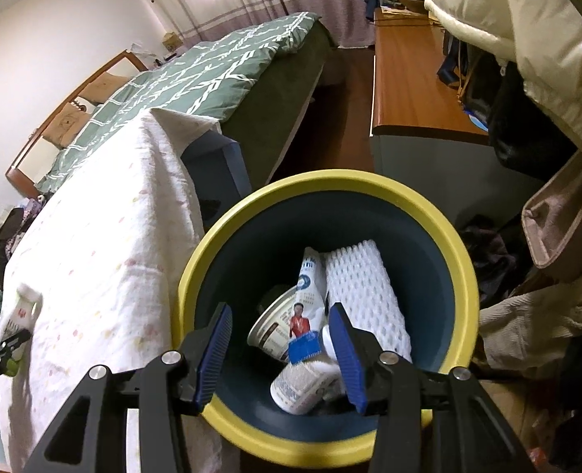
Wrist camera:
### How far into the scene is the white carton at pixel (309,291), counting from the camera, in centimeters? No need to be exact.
about 23 cm

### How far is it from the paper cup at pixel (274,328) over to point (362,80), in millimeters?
about 2078 mm

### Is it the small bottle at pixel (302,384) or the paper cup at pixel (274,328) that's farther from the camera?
the paper cup

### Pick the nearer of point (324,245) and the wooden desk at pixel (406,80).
point (324,245)

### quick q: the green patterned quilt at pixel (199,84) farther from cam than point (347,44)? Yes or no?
no

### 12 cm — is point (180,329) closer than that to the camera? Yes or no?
no

